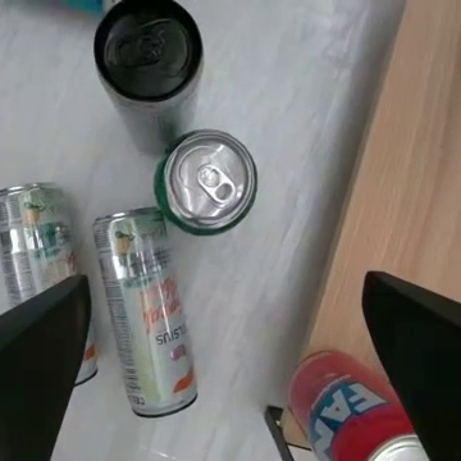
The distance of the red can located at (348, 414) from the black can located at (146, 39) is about 228 mm.
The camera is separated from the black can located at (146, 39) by 207 mm.
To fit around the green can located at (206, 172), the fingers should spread 56 mm.
